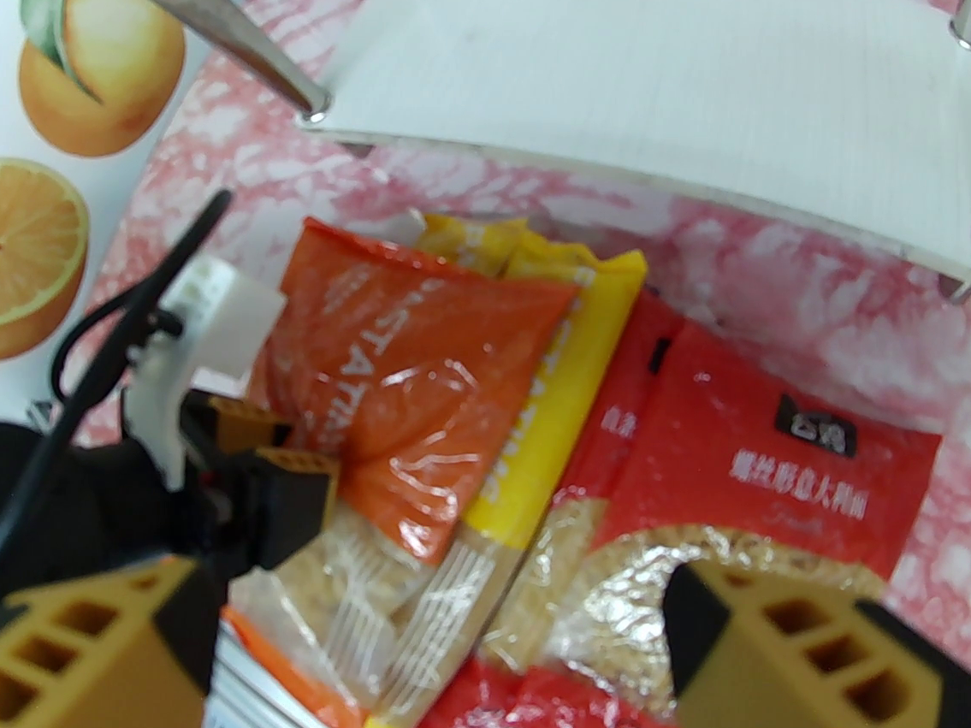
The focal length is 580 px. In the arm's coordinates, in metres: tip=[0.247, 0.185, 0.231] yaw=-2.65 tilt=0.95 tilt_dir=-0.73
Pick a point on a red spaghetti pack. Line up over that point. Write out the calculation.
Red spaghetti pack: pixel (743, 470)
Spot straight below the gripper: (614, 563)
Offset right in the image ≈ 0.065 m
Offset up in the image ≈ 0.036 m
Image right, in the arm's axes = (cos(yaw), sin(yaw)) = (cos(-2.65), sin(-2.65)) = (-0.882, -0.472)
Image up, in the arm's axes = (-sin(yaw), cos(yaw)) = (0.472, -0.882)
Move = offset right · image right + offset up · image up = 0.065 · (-0.882, -0.472) + 0.036 · (0.472, -0.882) = (-0.040, -0.062) m
New position = tip + move = (0.247, 0.185) + (-0.040, -0.062) = (0.207, 0.123) m
Distance to move = √((-0.040)² + (-0.062)²) = 0.074 m
Lined up before the move (within 0.02 m)? 0.074 ≥ 0.02, so no
